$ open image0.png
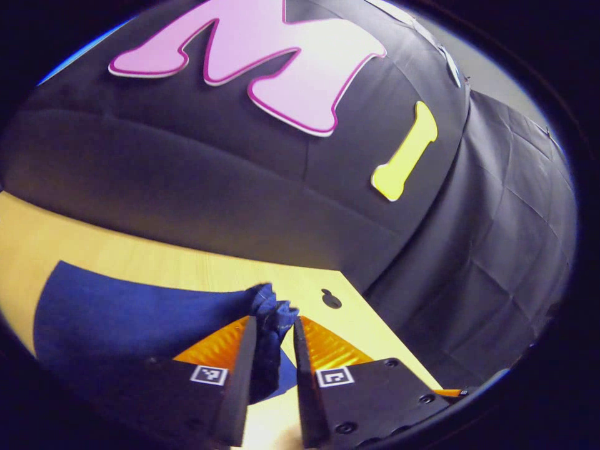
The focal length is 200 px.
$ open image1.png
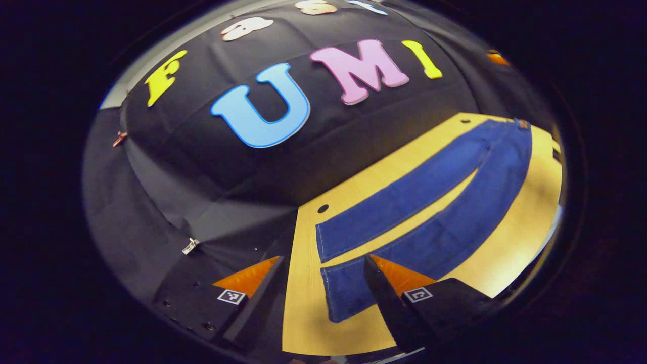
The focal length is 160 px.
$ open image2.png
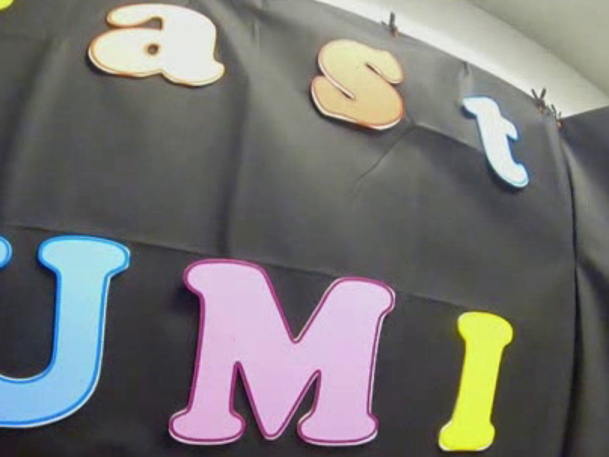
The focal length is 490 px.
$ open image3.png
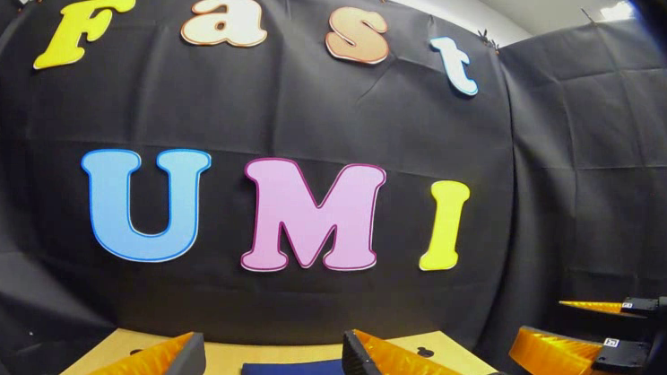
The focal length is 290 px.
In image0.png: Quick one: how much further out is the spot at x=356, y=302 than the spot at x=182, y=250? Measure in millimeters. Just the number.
164
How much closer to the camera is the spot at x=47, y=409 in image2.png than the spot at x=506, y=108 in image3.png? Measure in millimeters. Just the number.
362
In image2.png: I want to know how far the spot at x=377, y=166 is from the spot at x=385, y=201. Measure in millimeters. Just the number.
86
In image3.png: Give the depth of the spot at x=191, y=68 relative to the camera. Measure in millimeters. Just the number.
620
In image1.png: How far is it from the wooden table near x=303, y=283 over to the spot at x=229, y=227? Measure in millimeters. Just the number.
530
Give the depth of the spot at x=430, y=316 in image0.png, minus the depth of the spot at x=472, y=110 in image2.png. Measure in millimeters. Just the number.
-636
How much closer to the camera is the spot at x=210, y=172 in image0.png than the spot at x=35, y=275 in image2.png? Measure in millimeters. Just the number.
421
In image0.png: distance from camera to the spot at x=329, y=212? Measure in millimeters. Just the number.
367
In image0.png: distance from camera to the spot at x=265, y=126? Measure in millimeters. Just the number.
219
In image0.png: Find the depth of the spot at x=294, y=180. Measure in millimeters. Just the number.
290
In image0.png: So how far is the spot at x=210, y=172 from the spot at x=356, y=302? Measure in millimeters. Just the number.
477
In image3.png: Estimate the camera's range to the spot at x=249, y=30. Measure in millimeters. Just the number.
671
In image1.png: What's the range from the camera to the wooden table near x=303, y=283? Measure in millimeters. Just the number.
326
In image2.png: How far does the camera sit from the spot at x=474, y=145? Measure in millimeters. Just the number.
1140
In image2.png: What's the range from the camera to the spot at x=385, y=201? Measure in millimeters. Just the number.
957
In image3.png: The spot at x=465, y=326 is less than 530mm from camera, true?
no
